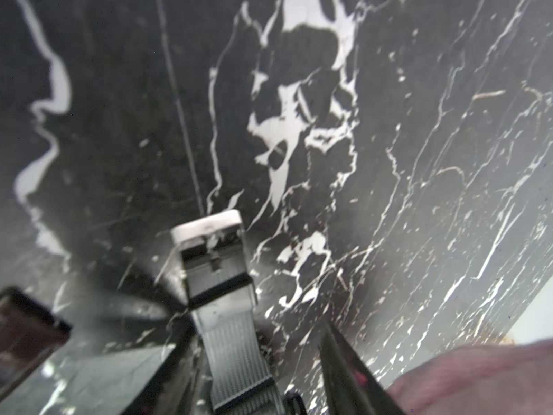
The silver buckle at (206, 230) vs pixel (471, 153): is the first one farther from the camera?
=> No
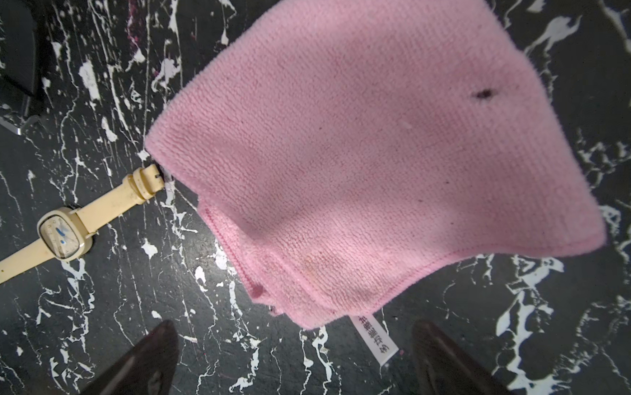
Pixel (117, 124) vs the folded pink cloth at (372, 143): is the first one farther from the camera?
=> Yes
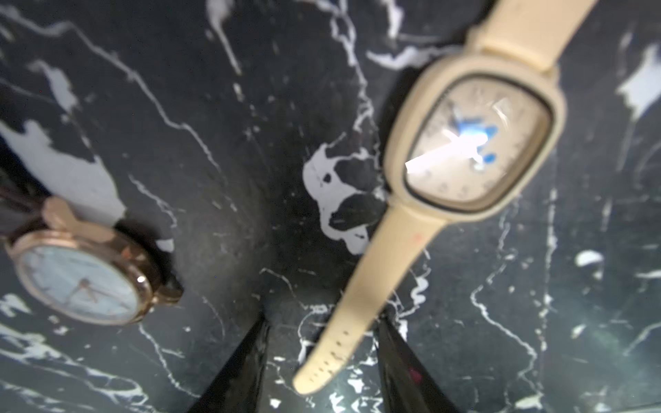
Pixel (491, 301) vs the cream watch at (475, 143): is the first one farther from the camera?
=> Yes
